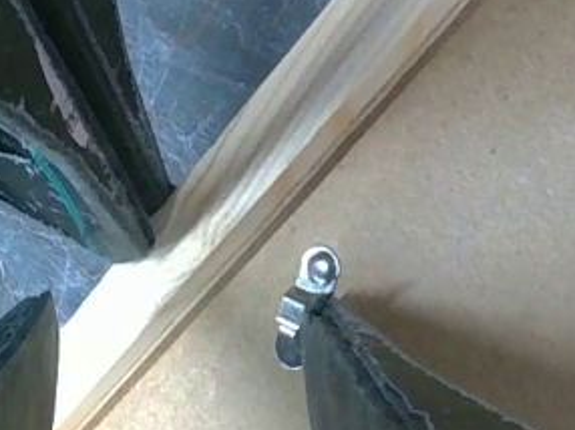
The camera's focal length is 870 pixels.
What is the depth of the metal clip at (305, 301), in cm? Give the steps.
Real size ≈ 2.3 cm
Edge pixels: (279, 362), (329, 248)
Size in pixels = √((329 − 279)² + (362 − 248)²) = 124 px
Depth = focal length × real size / size in pixels = 870 × 2.3 / 124 = 16.1 cm
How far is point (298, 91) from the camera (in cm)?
14.6
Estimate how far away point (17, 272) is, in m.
0.219
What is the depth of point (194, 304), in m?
0.171
